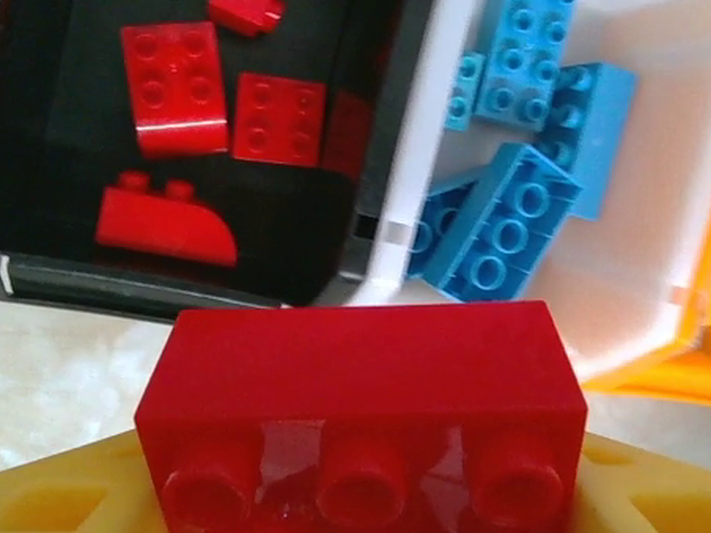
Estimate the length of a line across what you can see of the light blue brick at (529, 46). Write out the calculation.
True size ≈ 3.5 cm
Edge pixels: (479, 34), (560, 54)
Apparent size = √((560 - 479)² + (54 - 34)²) = 83 px
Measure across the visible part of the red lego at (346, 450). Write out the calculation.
True size ≈ 4.9 cm
Edge pixels: (143, 450), (579, 450)
Apparent size = 579 - 143 = 436 px
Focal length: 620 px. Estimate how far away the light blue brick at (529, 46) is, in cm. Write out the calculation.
Distance from the camera = focal length · true size / apparent size = 620 · 3.5 / 83 = 26.1 cm
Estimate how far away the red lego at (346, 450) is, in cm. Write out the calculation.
Distance from the camera = focal length · true size / apparent size = 620 · 4.9 / 436 = 7.0 cm
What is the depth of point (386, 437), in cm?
6.8
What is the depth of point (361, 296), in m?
0.20
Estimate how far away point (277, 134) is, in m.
0.23
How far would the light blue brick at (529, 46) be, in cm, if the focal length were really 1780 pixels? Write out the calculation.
Distance from the camera = focal length · true size / apparent size = 1780 · 3.5 / 83 = 75.1 cm
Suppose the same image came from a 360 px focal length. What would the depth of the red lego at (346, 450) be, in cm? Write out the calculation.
Distance from the camera = focal length · true size / apparent size = 360 · 4.9 / 436 = 4.0 cm
